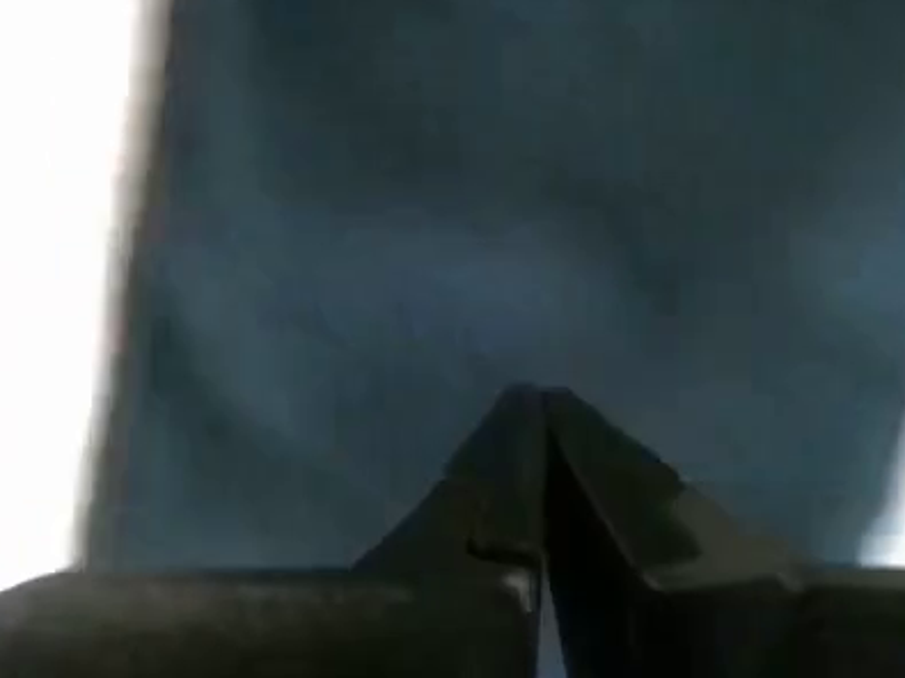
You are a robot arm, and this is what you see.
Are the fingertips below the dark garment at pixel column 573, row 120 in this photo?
Yes.
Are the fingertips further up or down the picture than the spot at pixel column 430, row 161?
Down.
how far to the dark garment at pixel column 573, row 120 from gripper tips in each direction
15 mm right; 33 mm up; 78 mm forward.
